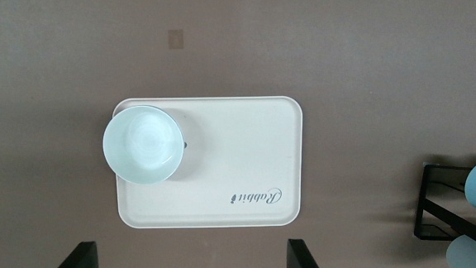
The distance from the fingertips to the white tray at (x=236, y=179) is 38.2 cm.
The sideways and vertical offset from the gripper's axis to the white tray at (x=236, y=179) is 4.8 cm to the right and 6.2 cm down.
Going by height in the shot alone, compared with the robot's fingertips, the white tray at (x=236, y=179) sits higher.
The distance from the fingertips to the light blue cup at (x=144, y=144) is 36.6 cm.
